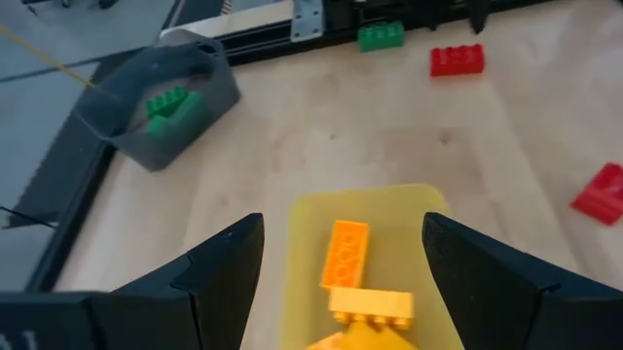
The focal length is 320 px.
Query: With the camera held level facing south, which way from centre lies the red block at 455,61, west or east?
a: west b: east
Result: a: west
Query: In an image editor, if I drag the green block at 380,37 horizontally until it overlaps the gripper, which direction, left or right, do I drag?
a: right b: left
Result: b: left
